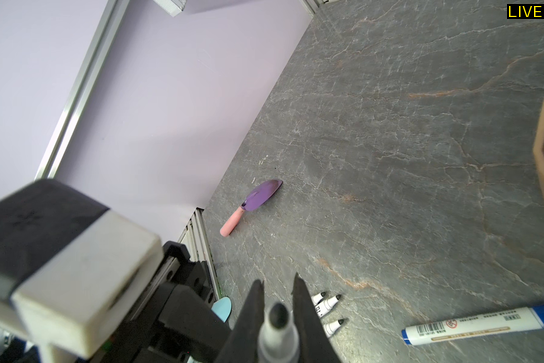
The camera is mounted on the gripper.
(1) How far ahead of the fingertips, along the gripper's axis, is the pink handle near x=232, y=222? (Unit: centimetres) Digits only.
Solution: 33.3
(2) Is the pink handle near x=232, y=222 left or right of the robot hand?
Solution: left
